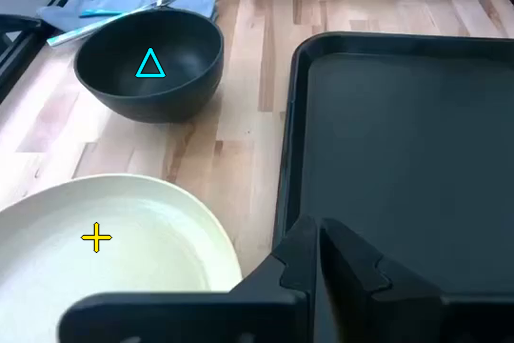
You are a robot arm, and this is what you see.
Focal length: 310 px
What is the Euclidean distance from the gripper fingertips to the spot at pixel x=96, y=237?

254 millimeters

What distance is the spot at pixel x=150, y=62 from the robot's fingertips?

376 millimeters

